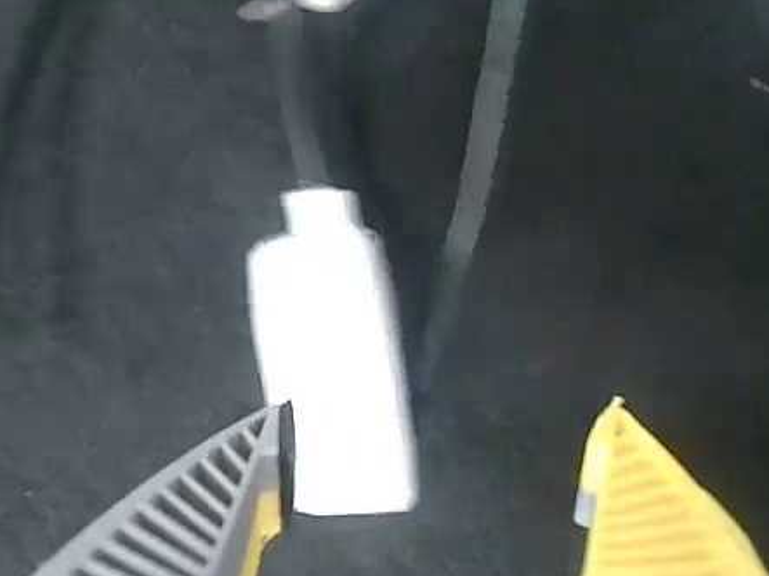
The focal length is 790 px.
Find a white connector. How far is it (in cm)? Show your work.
Pixel: (332, 389)
Endpoints: (303, 191), (354, 514)
Size in pixels = √((354 − 303)² + (514 − 191)²) = 327 px
Actual size ≈ 5.7 cm
Distance = focal length × actual size ÷ size in pixels = 790 × 5.7 ÷ 327 = 13.8 cm
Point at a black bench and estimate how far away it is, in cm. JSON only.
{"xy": [695, 248], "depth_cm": 15.2}
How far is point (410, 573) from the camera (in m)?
0.172
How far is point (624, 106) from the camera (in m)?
0.148
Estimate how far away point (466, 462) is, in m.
0.165
